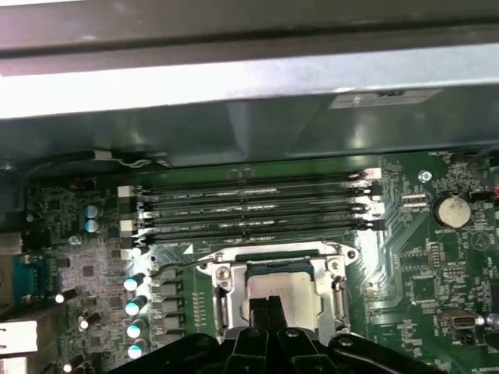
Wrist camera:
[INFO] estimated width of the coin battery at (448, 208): 2.4cm.
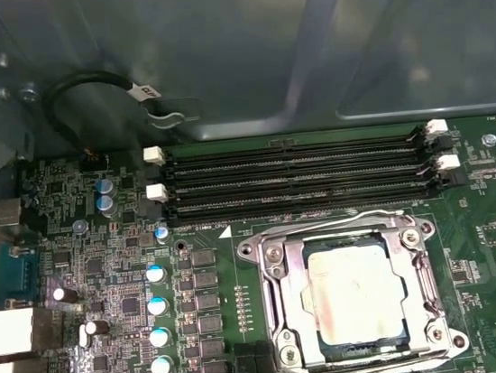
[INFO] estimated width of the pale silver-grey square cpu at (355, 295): 4.5cm.
